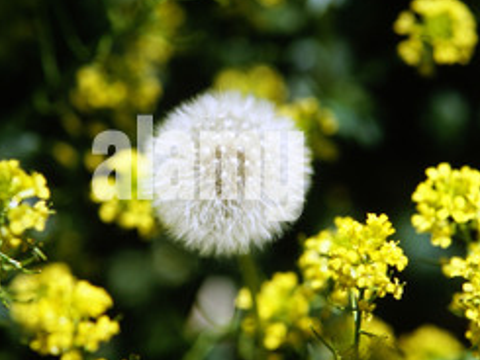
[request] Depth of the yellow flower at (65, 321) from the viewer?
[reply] approx. 24.3 centimetres
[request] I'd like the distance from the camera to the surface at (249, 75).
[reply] approx. 38.3 centimetres
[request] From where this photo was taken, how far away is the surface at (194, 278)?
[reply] approx. 37.4 centimetres
